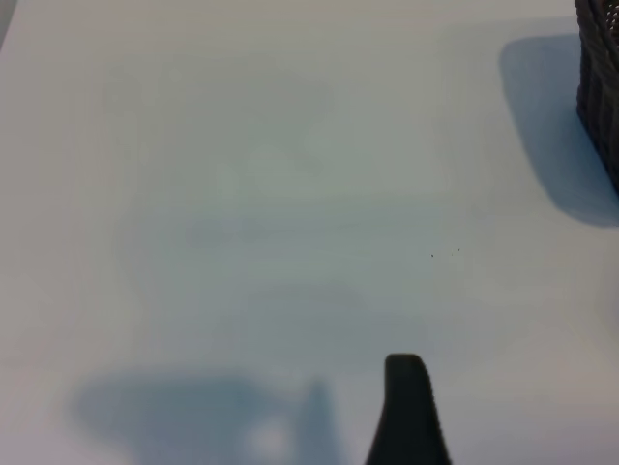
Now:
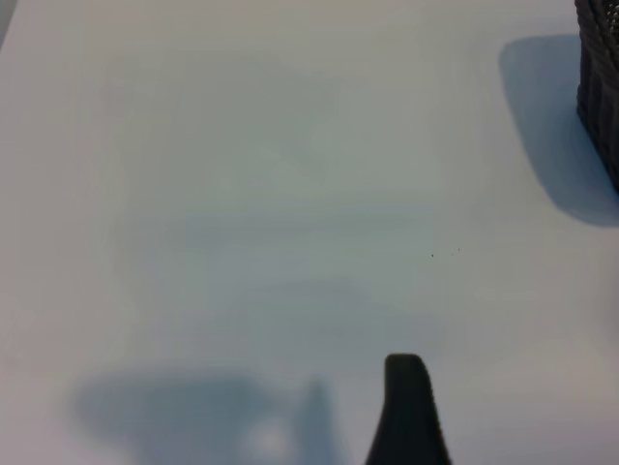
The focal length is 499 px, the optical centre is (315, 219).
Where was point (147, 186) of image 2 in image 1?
[146, 187]
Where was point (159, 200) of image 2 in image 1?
[158, 200]
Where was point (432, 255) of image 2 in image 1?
[432, 255]
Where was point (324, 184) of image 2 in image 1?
[324, 185]
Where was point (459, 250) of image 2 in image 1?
[459, 251]
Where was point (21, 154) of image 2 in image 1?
[21, 155]
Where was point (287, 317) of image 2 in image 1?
[287, 318]
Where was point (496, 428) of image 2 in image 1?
[496, 429]
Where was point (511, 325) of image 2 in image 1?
[510, 325]
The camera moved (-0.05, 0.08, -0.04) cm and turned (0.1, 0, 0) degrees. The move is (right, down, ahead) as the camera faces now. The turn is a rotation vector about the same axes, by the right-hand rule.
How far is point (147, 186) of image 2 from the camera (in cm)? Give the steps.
Match in image 1: (146, 187)
Lens distortion: small
Corrected for the turn = (146, 187) rotated by (-0.1, 0, 0) degrees = (146, 188)
Parallax in y = 188 - 186 = 2 px, too small to triangulate
Depth by eye ≈ 37.9 cm
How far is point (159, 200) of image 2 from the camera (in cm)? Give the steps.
Match in image 1: (158, 200)
Lens distortion: small
Corrected for the turn = (158, 200) rotated by (-0.1, 0, 0) degrees = (158, 201)
Parallax in x = 158 - 159 = -1 px, too small to triangulate
Depth by eye ≈ 37.3 cm
